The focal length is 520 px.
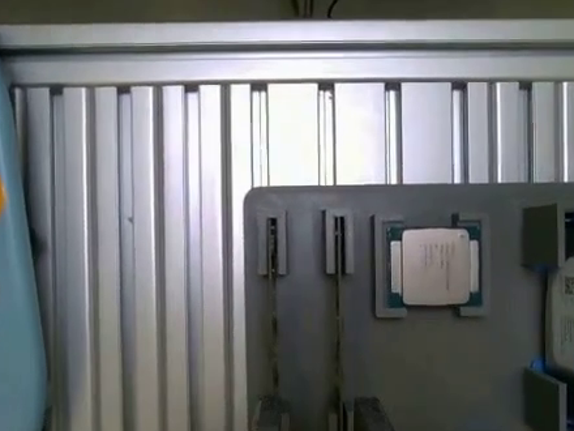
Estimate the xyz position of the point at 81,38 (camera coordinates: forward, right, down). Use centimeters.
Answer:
(31.0, -12.2, -10.5)

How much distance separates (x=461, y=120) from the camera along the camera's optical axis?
315 millimetres

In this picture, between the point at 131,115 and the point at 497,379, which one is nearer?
the point at 497,379

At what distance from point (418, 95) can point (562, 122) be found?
0.293ft

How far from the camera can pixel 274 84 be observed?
312mm

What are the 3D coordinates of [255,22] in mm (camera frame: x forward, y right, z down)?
(313, -19, -114)

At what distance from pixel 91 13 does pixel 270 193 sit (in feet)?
3.566

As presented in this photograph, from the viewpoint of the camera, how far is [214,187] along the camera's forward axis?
30.7 centimetres

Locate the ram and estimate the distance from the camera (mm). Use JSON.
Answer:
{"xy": [339, 338], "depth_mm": 290}

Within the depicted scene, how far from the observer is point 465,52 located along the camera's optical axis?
32.1 cm

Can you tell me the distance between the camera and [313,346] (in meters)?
0.291

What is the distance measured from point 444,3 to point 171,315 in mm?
1128

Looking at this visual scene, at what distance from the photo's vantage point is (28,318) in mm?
263

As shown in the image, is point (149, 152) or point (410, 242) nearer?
point (410, 242)

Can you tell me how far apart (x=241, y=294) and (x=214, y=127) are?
10.1cm

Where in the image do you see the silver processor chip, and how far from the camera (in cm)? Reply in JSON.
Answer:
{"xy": [436, 264], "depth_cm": 28.3}

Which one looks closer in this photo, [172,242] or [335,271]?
[335,271]

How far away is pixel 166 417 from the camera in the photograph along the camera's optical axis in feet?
0.974

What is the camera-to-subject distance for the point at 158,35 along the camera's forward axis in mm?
310

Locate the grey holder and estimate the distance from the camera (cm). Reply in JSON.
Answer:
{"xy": [452, 374], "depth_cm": 29.2}
